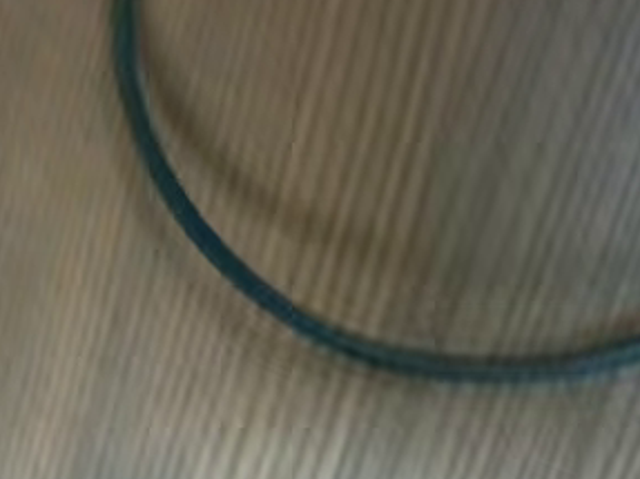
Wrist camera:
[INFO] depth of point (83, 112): 138mm
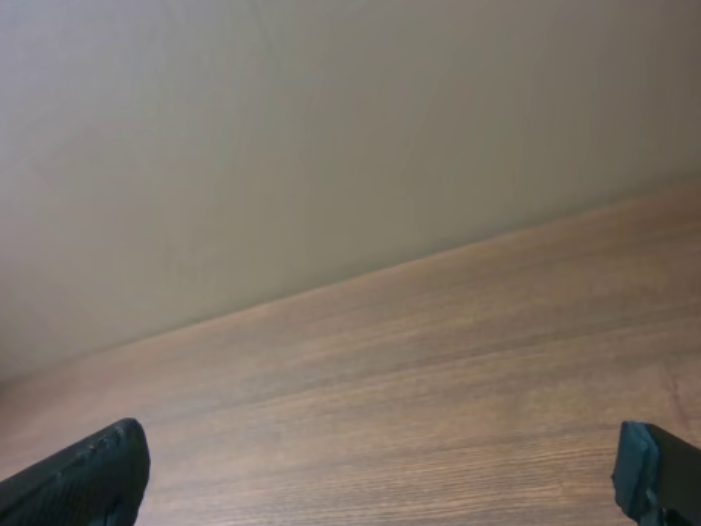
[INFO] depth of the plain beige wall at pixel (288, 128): 618mm
